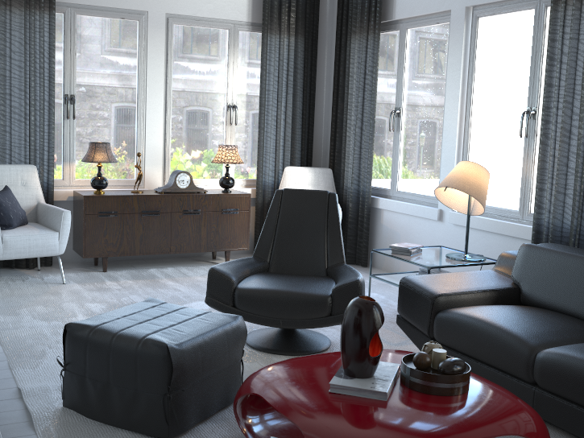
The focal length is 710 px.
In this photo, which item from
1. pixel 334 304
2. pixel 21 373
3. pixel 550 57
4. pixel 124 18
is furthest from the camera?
pixel 124 18

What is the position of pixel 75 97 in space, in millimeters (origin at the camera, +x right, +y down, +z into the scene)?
(-1742, -975, 5650)

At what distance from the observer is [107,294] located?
4813 millimetres

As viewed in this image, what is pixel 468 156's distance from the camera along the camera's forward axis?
17.1ft

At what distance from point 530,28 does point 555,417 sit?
2758 mm

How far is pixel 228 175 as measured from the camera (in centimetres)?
598

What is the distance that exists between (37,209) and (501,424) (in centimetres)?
407

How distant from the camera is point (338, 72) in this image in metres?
6.44

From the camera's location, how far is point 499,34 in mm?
4945

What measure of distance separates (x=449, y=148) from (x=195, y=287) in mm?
2135

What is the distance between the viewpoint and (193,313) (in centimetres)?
309

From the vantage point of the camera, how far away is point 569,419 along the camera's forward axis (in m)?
2.86

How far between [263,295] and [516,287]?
4.36 ft

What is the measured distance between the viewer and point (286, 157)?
6.51 m

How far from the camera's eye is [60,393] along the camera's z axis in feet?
10.1

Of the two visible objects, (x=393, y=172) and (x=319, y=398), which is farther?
(x=393, y=172)

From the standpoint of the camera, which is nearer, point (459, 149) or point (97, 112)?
point (459, 149)

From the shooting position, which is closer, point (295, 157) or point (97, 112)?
point (97, 112)

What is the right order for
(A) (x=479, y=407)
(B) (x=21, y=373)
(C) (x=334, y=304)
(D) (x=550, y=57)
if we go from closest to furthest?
(A) (x=479, y=407) < (B) (x=21, y=373) < (C) (x=334, y=304) < (D) (x=550, y=57)

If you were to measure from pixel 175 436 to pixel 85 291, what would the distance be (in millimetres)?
2341

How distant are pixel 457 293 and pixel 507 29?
219 centimetres

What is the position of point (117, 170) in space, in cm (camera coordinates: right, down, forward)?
(-147, -41, 592)

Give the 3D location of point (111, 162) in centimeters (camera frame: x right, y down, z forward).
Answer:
(-138, -43, 539)
